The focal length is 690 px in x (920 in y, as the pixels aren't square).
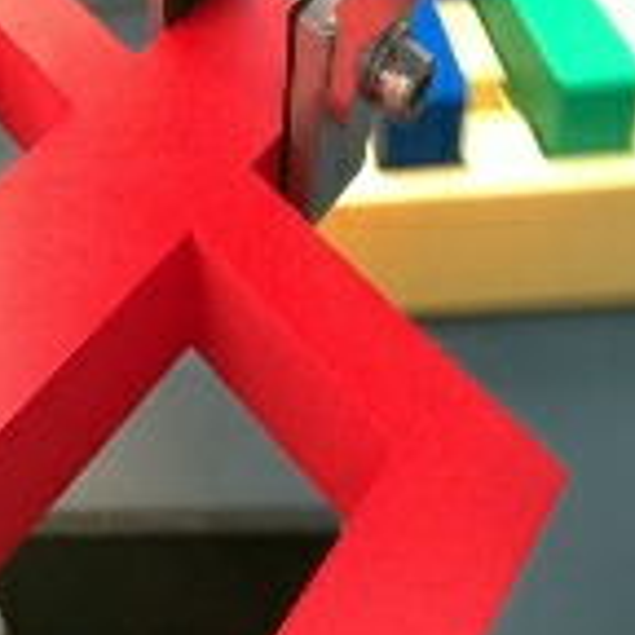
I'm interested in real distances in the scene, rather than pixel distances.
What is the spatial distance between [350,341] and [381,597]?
31 millimetres

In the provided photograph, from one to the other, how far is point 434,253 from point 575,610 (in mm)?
123

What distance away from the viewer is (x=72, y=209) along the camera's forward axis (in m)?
0.118

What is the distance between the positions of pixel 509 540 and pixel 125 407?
70 mm

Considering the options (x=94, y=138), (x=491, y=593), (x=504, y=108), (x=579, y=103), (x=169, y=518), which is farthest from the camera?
(x=504, y=108)

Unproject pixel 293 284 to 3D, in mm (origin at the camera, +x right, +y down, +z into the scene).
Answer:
(-4, -4, 120)

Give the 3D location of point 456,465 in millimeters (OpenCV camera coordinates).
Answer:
(21, 17, 111)

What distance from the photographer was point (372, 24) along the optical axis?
0.365ft

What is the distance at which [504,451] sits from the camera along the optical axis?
113 millimetres

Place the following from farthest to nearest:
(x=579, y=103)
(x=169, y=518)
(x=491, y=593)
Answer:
1. (x=579, y=103)
2. (x=169, y=518)
3. (x=491, y=593)

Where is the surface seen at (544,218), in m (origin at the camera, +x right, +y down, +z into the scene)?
(0.098, -0.033, 0.315)

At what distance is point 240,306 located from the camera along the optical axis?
0.123m

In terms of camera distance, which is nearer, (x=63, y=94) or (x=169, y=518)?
(x=63, y=94)

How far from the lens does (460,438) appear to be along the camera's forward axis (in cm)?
11.3

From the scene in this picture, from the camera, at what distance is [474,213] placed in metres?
0.311

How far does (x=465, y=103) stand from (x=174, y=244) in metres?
0.211

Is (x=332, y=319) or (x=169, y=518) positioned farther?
(x=169, y=518)

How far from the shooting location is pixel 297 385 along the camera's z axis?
0.123 meters

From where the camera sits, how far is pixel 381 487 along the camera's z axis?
0.107 m

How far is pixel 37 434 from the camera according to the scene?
109 mm

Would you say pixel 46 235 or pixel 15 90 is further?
pixel 15 90

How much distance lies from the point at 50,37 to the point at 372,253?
20.2 centimetres

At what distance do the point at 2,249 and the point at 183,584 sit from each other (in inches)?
5.29
